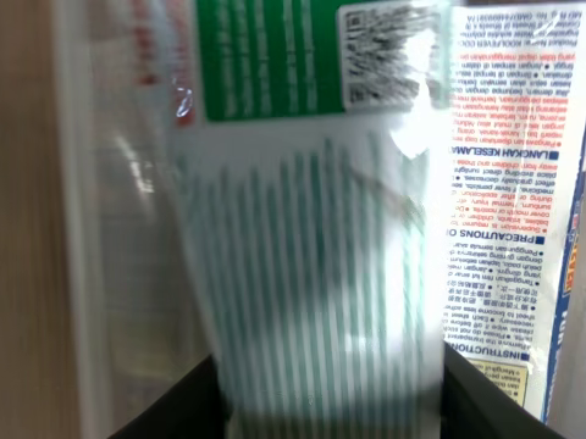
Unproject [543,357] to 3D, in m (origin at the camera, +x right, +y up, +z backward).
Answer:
(0.084, -0.046, -0.125)

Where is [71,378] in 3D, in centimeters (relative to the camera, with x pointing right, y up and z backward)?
(-12.3, -8.9, -23.0)

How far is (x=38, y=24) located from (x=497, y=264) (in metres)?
0.24

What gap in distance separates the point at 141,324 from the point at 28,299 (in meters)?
0.07

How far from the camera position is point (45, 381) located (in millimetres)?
237

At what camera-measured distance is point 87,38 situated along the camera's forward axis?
0.20 meters

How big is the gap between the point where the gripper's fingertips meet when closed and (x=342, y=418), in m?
0.02

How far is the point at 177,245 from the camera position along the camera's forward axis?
198mm

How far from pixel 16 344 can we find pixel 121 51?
6.99 inches

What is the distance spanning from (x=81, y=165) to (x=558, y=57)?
21.5 cm

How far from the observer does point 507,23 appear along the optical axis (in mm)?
117

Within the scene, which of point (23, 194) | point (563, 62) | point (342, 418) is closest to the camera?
point (342, 418)

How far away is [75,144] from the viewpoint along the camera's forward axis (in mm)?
213

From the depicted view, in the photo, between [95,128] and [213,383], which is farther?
[95,128]

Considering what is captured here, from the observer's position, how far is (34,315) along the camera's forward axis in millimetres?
234

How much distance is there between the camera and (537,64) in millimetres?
115

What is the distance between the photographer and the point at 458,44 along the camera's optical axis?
0.401ft

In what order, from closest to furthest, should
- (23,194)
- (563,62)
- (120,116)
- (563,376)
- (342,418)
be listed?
(342,418) < (563,62) < (563,376) < (120,116) < (23,194)

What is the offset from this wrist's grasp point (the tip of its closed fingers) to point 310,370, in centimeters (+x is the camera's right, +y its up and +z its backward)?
(-0.4, 0.8, 2.6)

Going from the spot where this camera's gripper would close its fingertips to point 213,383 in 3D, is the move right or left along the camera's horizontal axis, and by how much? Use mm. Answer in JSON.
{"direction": "left", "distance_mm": 22}

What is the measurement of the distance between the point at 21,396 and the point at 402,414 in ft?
0.85

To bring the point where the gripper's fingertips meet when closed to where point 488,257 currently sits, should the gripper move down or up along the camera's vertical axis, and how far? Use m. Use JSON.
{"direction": "up", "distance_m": 0.021}

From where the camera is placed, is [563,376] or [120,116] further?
[120,116]

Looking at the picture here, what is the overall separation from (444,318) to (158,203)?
0.467 feet

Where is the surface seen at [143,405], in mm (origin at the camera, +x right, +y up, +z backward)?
(-79, -99, -215)

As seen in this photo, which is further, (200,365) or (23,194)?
(23,194)

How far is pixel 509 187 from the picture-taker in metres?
0.12
